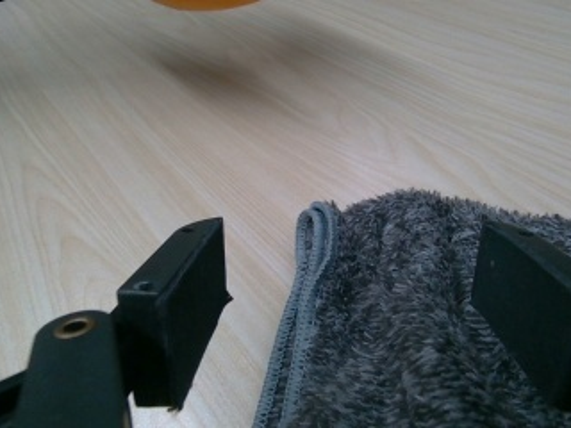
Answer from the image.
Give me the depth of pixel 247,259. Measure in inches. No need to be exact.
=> The range from the camera to pixel 247,259 is 7 inches.
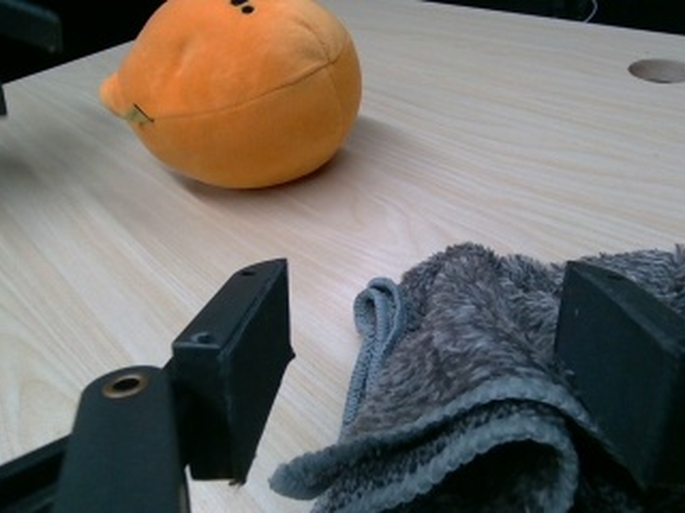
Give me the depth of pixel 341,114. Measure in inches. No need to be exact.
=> The range from the camera to pixel 341,114 is 10 inches.
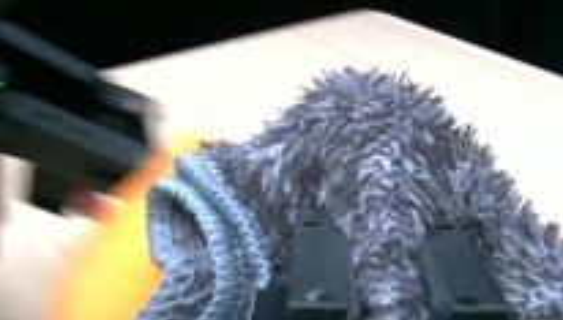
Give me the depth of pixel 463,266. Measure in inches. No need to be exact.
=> The range from the camera to pixel 463,266 is 3 inches.
